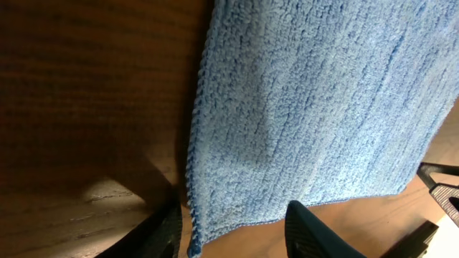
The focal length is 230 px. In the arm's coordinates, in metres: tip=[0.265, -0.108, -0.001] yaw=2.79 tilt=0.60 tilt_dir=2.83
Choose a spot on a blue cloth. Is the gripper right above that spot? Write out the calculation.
Blue cloth: at (328, 88)
Where the gripper would land: (217, 199)
Gap right in the image ~ 0.065 m
Gap up in the image ~ 0.041 m
Image right, in the arm's axes = (cos(yaw), sin(yaw)) = (cos(2.79), sin(2.79)) = (-0.939, 0.344)
Image up, in the arm's axes = (-sin(yaw), cos(yaw)) = (-0.344, -0.939)
Move = gap right * image right + gap up * image up = 0.065 * (-0.939, 0.344) + 0.041 * (-0.344, -0.939) = (-0.075, -0.016) m
Goal = tip + move = (0.265, -0.108) + (-0.075, -0.016) = (0.190, -0.124) m
Distance to move = sqrt((-0.075)**2 + (-0.016)**2) = 0.077 m
Lined up (within 0.02 m)? 0.077 >= 0.02, so no
